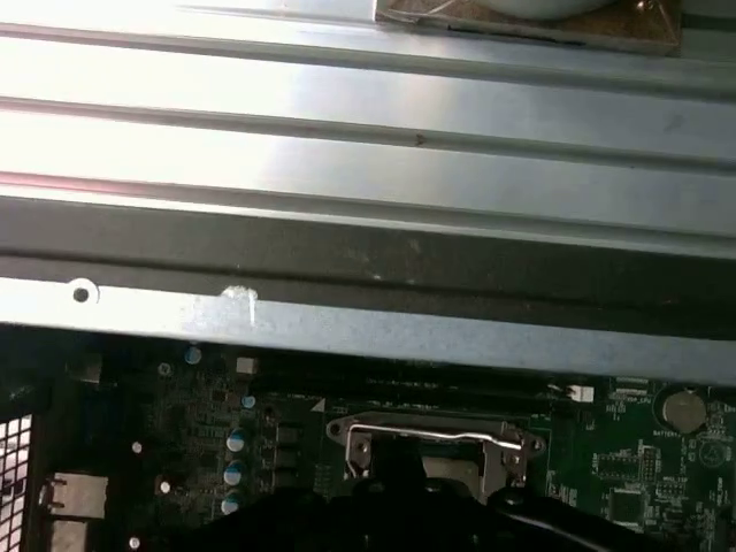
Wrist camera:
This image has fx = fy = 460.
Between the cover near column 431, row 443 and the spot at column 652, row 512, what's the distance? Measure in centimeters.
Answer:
11.2 centimeters
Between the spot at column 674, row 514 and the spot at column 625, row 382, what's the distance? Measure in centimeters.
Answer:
6.7 centimeters
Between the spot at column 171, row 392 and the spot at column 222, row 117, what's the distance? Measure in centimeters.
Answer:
14.7 centimeters
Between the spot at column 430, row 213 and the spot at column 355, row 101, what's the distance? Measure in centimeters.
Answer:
7.4 centimeters
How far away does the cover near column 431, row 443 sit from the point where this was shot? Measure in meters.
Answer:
0.209 meters
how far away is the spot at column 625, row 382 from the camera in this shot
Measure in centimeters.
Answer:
21.6 centimeters
